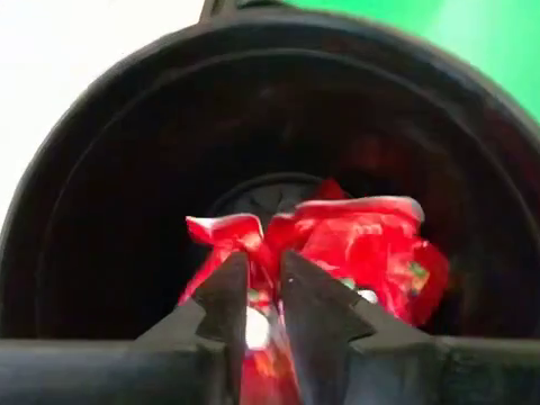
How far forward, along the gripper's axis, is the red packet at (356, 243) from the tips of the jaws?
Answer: ~1.2cm
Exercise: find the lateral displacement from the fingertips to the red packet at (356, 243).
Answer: Right: 3.0cm
